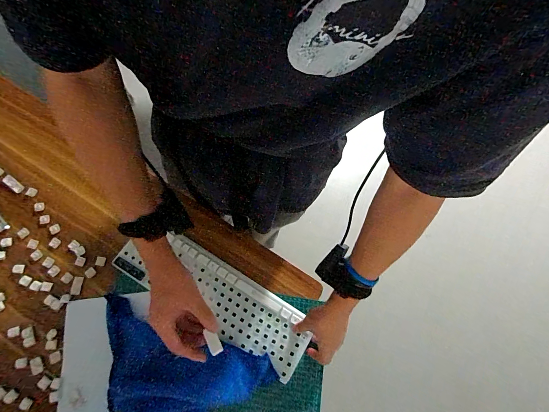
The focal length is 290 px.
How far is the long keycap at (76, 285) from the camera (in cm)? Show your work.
Edge pixels: (79, 276), (74, 295)
Real size ≈ 4.0 cm
Size in pixels = sqrt((79 - 74)^2 + (295 - 276)^2) = 20 px
Distance from the camera = focal length * real size / size in pixels = 290 * 4.0 / 20 = 58.0 cm
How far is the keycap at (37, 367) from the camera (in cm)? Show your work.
Edge pixels: (33, 358), (39, 374)
Real size ≈ 3.1 cm
Size in pixels = sqrt((39 - 33)^2 + (374 - 358)^2) = 17 px
Distance from the camera = focal length * real size / size in pixels = 290 * 3.1 / 17 = 52.9 cm
